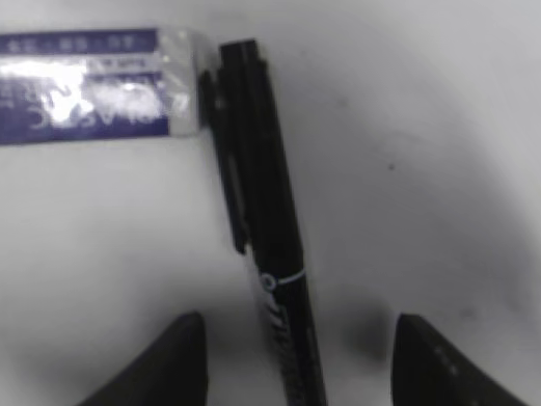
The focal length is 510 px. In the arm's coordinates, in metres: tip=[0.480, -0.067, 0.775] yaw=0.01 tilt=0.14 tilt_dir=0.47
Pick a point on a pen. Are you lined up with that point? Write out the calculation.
Pen: at (239, 103)
Spot straight below the gripper: (298, 364)
Offset right in the picture ≈ -0.013 m
Offset up in the picture ≈ 0.060 m
Picture right, in the arm's axes = (cos(yaw), sin(yaw)) = (cos(0.01), sin(0.01)) = (1.000, 0.010)
Picture up, in the arm's axes = (-sin(yaw), cos(yaw)) = (-0.010, 1.000)
Move = offset right * picture right + offset up * picture up = -0.013 * (1.000, 0.010) + 0.060 * (-0.010, 1.000) = (-0.014, 0.060) m
Target = tip + move = (0.480, -0.067) + (-0.014, 0.060) = (0.466, -0.007) m
Distance to move = sqrt((-0.014)^2 + 0.060^2) = 0.062 m
Lined up (within 0.02 m)? 0.062 >= 0.02, so no
